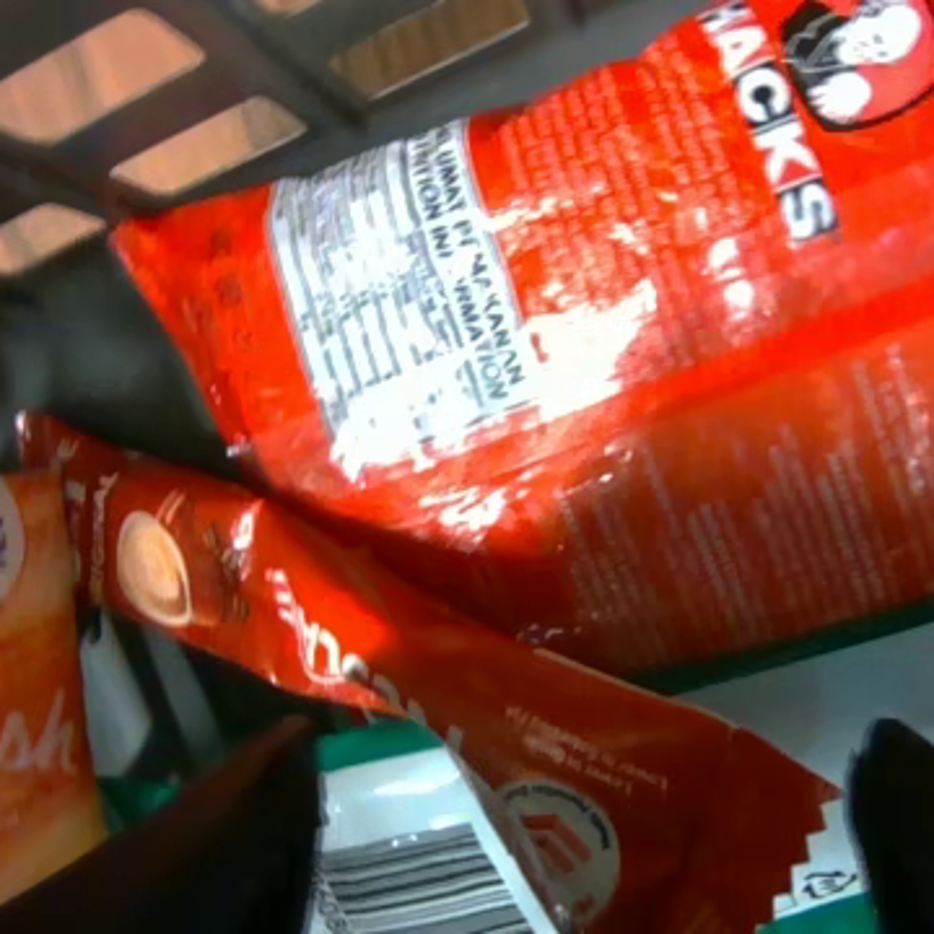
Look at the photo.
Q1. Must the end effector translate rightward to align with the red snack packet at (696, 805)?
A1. yes

